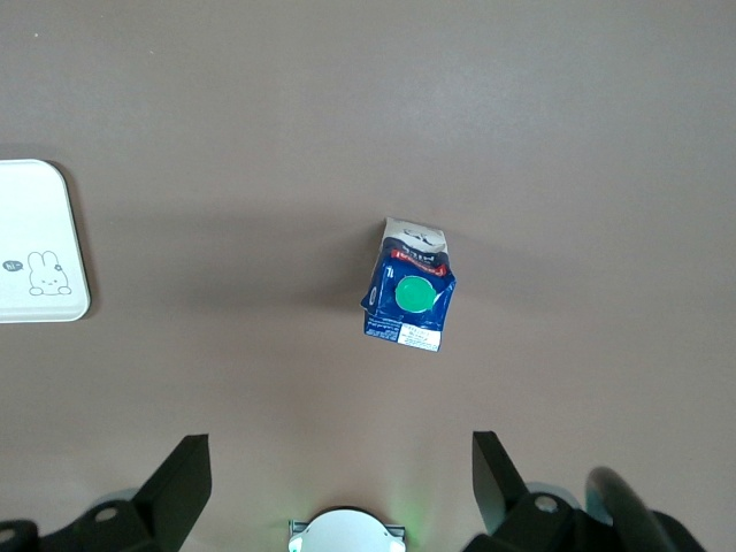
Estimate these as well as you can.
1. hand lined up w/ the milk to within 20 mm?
Nope
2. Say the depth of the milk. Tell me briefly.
394 mm from the camera.
